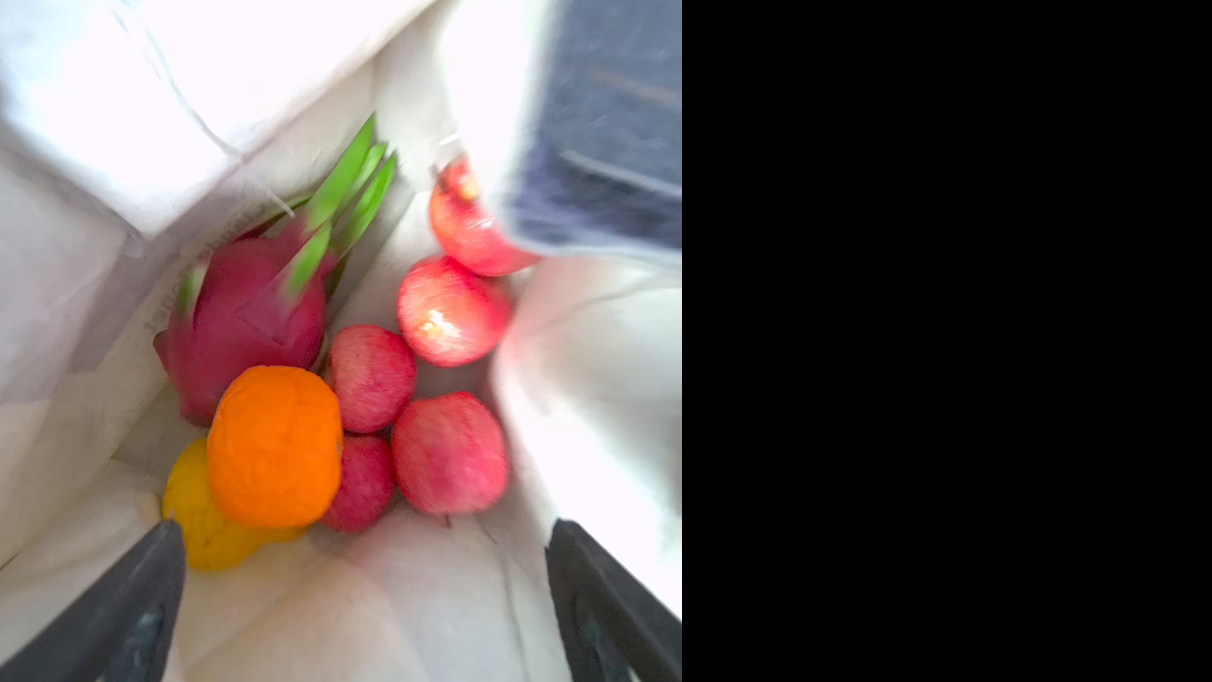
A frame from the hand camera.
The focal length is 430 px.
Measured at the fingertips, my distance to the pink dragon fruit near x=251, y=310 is 14.7 centimeters.
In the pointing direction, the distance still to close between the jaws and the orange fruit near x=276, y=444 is 7.0 centimeters.
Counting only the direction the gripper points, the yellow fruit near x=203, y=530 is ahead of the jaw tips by 8.8 centimeters.
